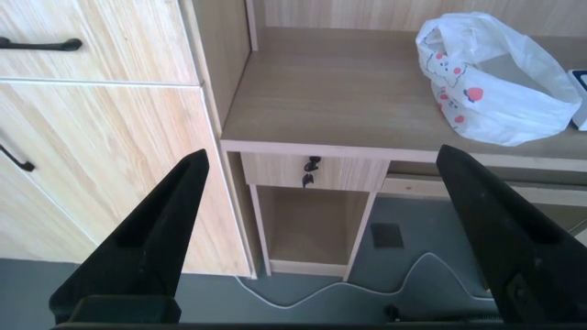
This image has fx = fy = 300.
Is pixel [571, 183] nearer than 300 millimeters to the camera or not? No.
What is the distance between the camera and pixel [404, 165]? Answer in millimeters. Pixel [404, 165] sits about 598 millimeters away.
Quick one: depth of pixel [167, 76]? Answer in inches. Somewhere near 17.7 inches.
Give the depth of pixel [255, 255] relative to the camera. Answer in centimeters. Estimated at 95.1 centimeters.
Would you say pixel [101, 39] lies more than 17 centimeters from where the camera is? Yes.
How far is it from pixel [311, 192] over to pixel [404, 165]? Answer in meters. I get 0.584 meters.
